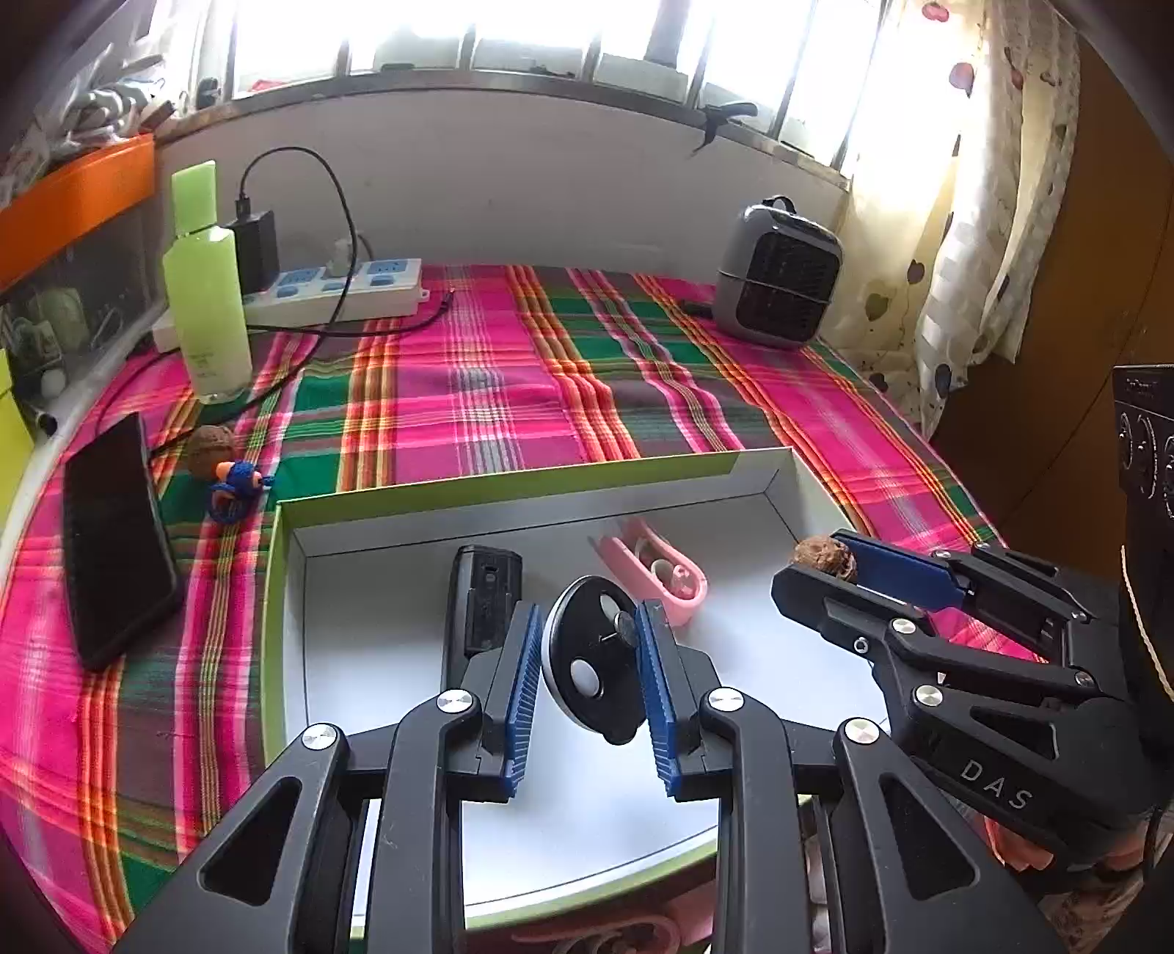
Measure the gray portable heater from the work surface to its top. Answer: around 5.0 in
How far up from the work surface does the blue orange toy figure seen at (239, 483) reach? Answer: around 0.7 in
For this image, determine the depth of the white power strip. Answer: around 11.7 in
